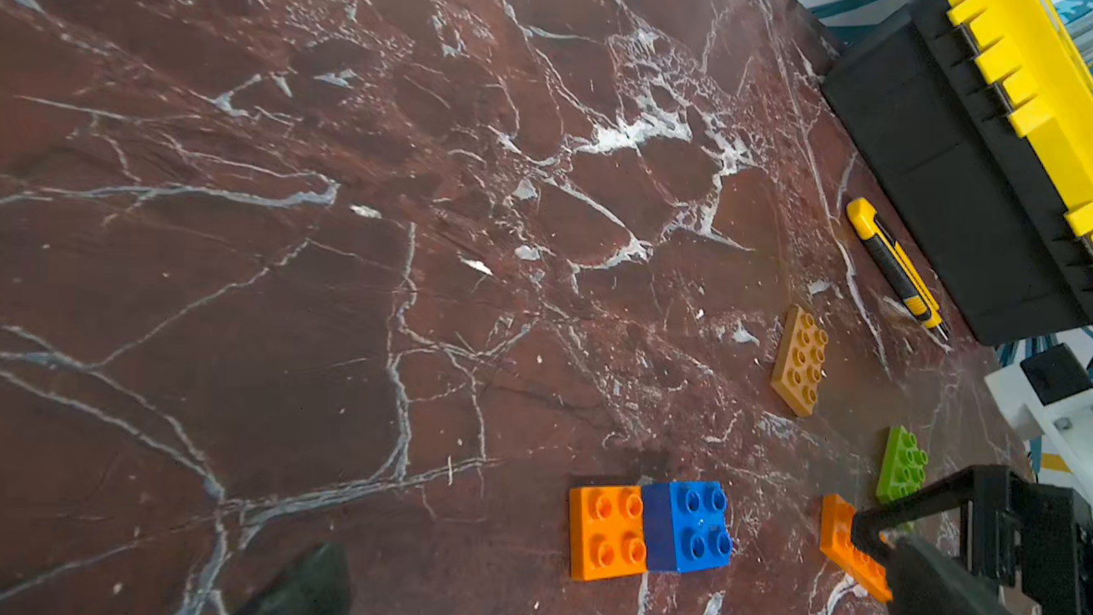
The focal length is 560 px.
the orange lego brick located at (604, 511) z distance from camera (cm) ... 23.1
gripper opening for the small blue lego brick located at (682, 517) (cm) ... 3.6
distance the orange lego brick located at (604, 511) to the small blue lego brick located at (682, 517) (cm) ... 3.3
